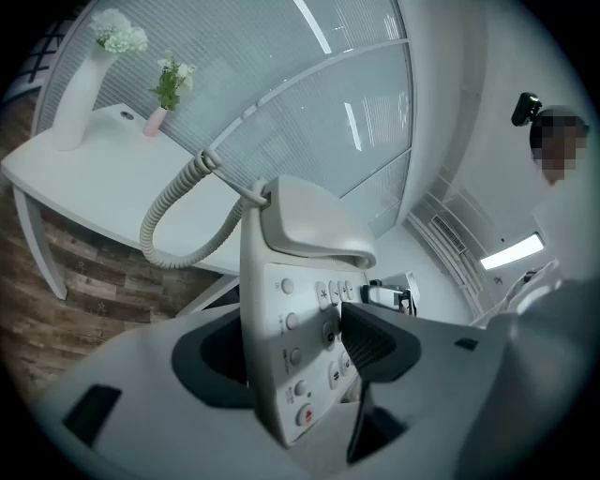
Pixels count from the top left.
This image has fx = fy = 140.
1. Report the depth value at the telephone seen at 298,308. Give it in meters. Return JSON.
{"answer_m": 0.070}
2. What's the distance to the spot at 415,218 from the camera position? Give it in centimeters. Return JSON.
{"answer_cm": 260.0}
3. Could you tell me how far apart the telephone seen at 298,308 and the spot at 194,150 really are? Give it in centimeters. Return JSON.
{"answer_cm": 88.0}
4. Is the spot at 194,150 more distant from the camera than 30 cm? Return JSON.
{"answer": true}
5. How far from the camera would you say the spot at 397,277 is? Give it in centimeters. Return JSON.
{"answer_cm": 23.0}
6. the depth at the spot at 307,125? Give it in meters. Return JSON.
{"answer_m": 0.705}
